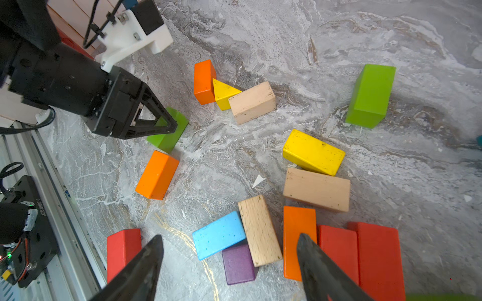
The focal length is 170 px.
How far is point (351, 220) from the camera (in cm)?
17.8
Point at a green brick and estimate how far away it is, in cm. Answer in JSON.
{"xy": [369, 104], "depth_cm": 18.3}
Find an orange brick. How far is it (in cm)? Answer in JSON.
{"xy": [159, 170], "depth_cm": 23.4}
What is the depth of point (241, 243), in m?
0.182
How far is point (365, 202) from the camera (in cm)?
18.0
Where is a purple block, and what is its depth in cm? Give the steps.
Position in the image: (240, 270)
Opposite edges: (224, 267), (252, 261)
Size in pixels = √((252 - 224)² + (267 - 261)²) = 29 px
Real size ≈ 3.0 cm
Distance from the camera = focal length · real size / size in pixels = 170 · 3.0 / 29 = 17.6 cm
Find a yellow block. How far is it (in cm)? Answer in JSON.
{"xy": [318, 157], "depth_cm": 18.2}
